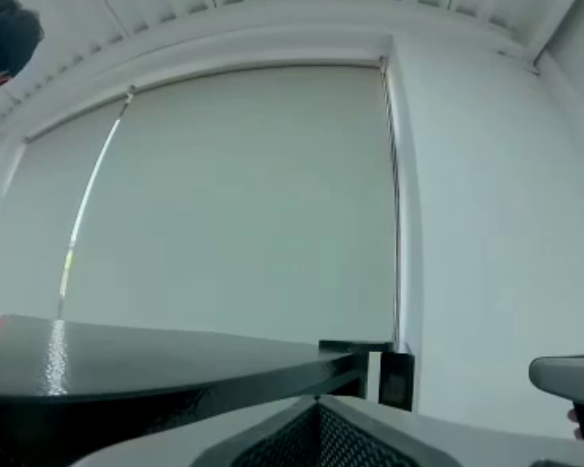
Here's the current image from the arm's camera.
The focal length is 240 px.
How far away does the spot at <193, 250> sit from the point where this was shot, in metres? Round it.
1.0 m
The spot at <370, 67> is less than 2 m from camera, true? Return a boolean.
true
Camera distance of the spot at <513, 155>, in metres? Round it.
0.8 m
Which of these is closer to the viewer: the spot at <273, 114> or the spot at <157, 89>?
the spot at <273, 114>
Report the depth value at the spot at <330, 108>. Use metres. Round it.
1.2 m
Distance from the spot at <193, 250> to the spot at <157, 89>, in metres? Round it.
1.4 m
